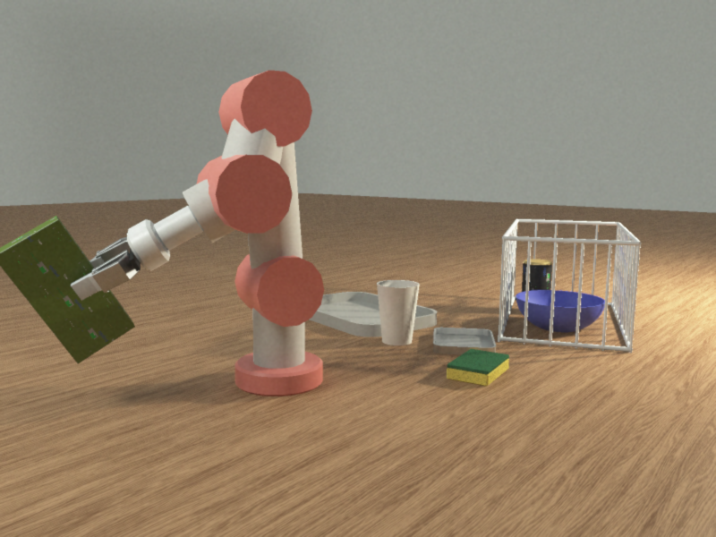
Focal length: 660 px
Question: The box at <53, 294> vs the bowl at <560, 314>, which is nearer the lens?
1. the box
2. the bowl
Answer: 1

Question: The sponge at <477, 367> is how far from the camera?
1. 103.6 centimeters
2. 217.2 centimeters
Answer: 1

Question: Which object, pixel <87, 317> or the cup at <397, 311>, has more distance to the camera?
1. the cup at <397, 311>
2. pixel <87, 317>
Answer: 1

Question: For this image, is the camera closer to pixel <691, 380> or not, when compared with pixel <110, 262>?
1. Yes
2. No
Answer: 2

